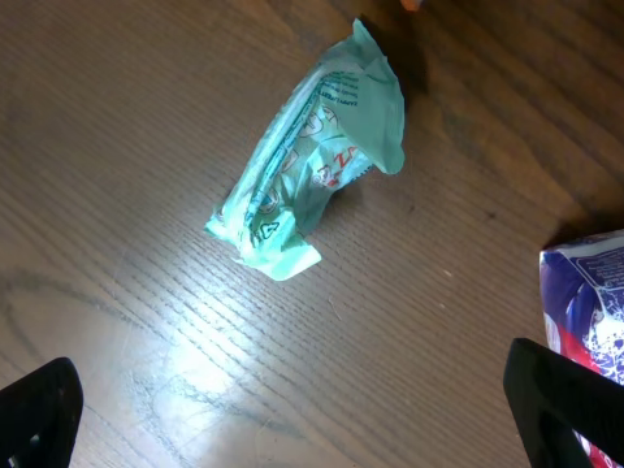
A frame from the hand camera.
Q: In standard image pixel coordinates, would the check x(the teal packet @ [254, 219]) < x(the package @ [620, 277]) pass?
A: yes
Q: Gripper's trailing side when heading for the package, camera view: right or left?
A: left
